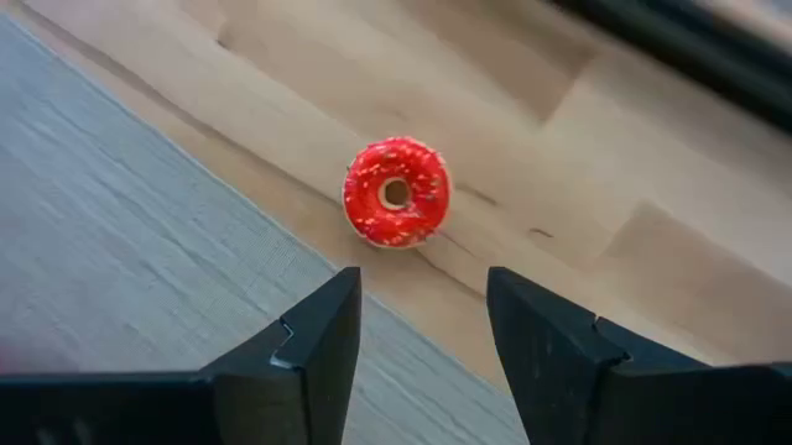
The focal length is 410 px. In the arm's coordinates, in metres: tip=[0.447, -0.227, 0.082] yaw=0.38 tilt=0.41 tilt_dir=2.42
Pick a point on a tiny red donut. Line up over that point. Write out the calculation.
Tiny red donut: pixel (396, 192)
Spot straight below the gripper: (452, 263)
Gap right in the picture ≈ -0.022 m
Gap up in the picture ≈ 0.031 m
Picture right, in the arm's axes = (cos(yaw), sin(yaw)) = (cos(0.38), sin(0.38)) = (0.929, 0.371)
Picture up, in the arm's axes = (-sin(yaw), cos(yaw)) = (-0.371, 0.929)
Move = gap right * picture right + gap up * picture up = -0.022 * (0.929, 0.371) + 0.031 * (-0.371, 0.929) = (-0.032, 0.021) m
New position = tip + move = (0.447, -0.227) + (-0.032, 0.021) = (0.415, -0.206) m
Length of the move = sqrt((-0.032)^2 + 0.021^2) = 0.038 m
Lined up already (within 0.02 m)? 0.038 >= 0.02, so no
